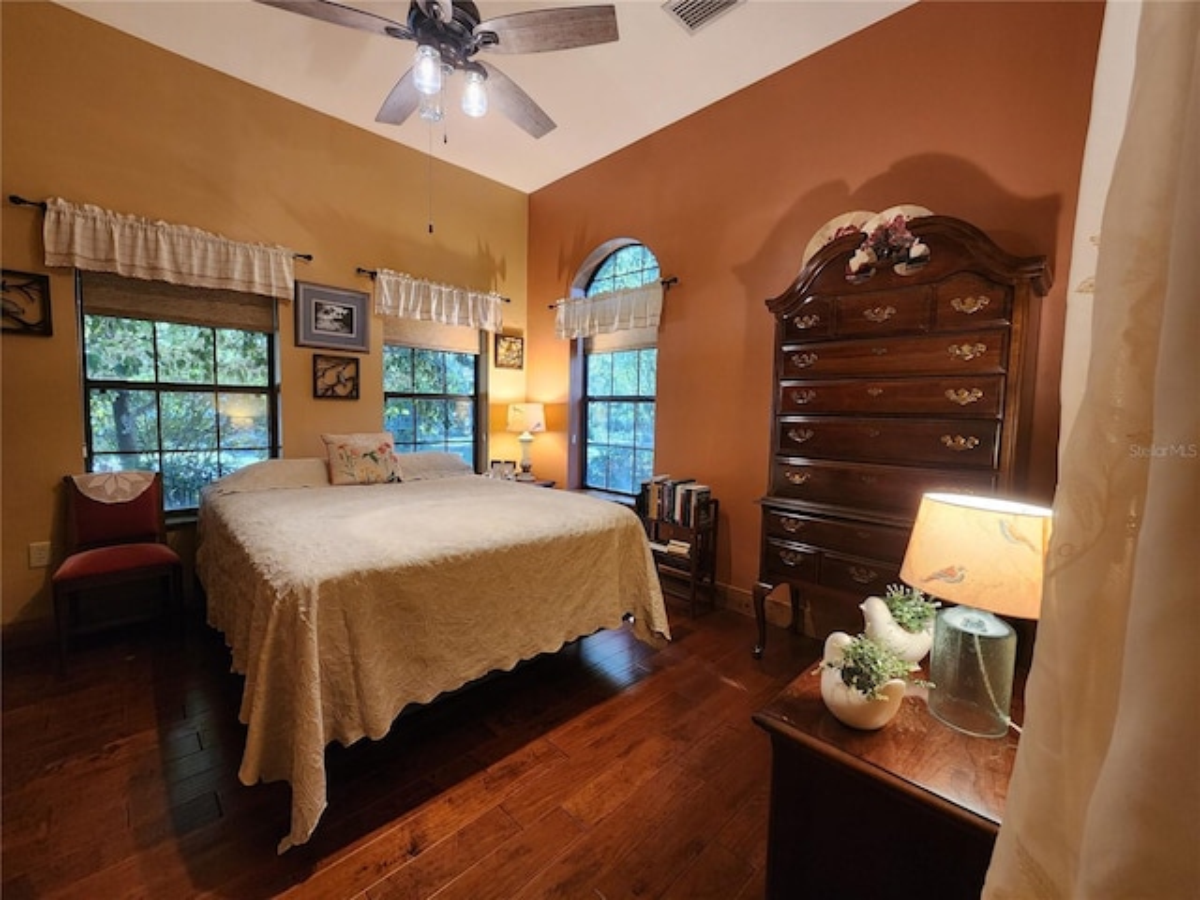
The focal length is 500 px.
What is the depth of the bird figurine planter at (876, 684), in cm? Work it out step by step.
Edge pixels: (864, 636), (864, 731)
Actual size ~ 18.8 cm
Apparent size = 731 - 636 = 95 px
Distance from the camera = focal length * actual size / apparent size = 500 * 18.8 / 95 = 98.9 cm
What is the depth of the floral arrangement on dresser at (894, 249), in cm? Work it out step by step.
Edge pixels: (850, 258), (929, 258)
Actual size ~ 32.7 cm
Apparent size = 929 - 850 = 79 px
Distance from the camera = focal length * actual size / apparent size = 500 * 32.7 / 79 = 207.0 cm
